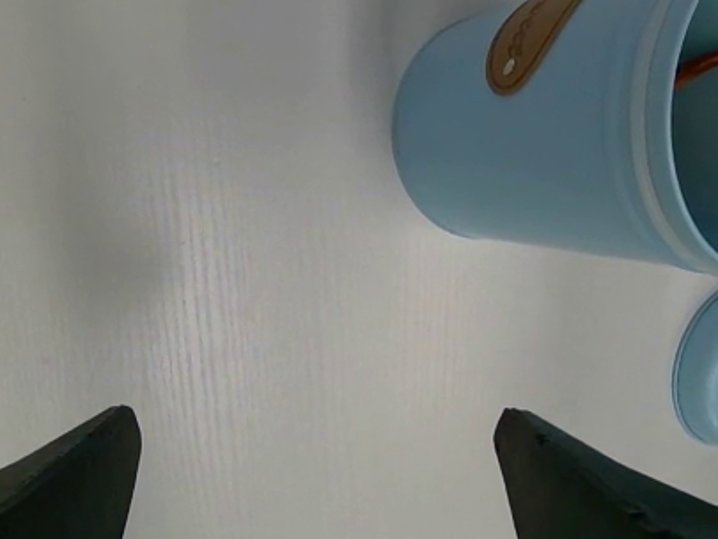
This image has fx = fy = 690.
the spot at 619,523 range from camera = 0.09 metres
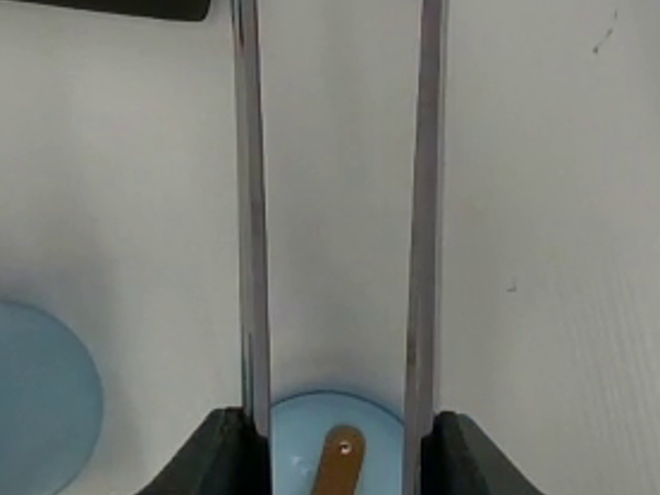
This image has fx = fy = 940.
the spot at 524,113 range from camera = 0.46 metres
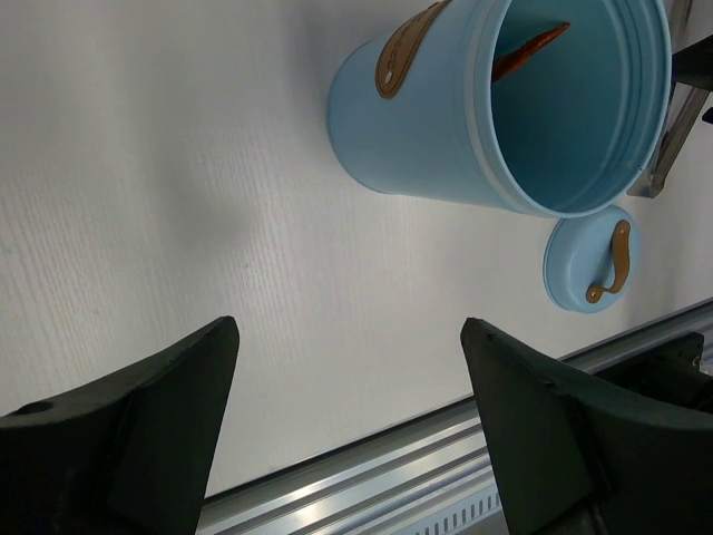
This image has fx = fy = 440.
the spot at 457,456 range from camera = 0.41 metres
